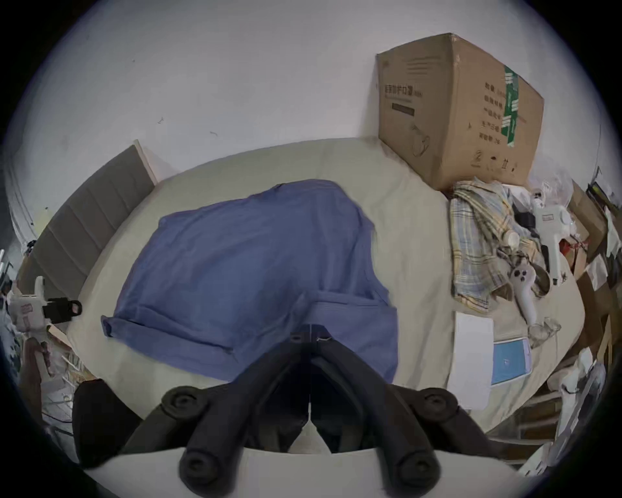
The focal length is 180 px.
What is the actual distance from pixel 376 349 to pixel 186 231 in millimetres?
534

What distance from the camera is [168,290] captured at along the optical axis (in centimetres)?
32.1

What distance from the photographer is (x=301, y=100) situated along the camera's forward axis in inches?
29.11

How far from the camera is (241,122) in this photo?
2.621 feet

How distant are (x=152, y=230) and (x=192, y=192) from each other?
9.45 inches

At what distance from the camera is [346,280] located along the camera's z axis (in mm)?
299

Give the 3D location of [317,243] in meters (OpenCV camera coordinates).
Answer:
(0.012, -0.012, 0.357)

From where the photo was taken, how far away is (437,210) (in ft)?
1.317

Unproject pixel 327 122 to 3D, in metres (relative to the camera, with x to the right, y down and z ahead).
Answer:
(0.084, -0.678, 0.832)

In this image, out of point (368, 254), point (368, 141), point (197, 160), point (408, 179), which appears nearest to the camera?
point (368, 254)

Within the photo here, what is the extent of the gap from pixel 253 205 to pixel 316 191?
170 millimetres

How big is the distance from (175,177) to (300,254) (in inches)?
44.40

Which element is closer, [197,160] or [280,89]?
[280,89]

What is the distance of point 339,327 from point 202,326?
0.755 ft

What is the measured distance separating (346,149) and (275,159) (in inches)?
12.50

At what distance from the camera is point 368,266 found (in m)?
0.314

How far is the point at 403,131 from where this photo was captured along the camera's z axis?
0.587 meters

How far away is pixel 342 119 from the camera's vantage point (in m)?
0.818

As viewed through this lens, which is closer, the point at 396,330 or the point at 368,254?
the point at 396,330

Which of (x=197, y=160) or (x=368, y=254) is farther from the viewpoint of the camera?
(x=197, y=160)

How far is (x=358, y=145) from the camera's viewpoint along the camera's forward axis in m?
0.779

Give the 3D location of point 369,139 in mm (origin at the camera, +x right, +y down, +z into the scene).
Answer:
(311, -585, 842)

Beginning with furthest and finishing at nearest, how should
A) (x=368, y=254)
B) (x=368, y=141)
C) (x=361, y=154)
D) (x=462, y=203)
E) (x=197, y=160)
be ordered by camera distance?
(x=197, y=160) → (x=368, y=141) → (x=361, y=154) → (x=462, y=203) → (x=368, y=254)
